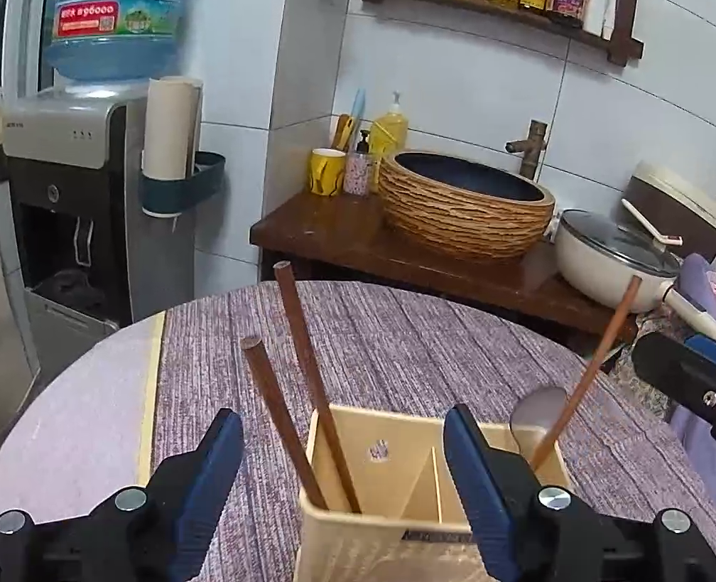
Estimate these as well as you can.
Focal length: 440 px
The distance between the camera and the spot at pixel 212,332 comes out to 50.8 centimeters.
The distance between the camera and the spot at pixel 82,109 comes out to 55.0 centimeters.
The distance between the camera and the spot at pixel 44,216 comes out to 71.8 centimeters.
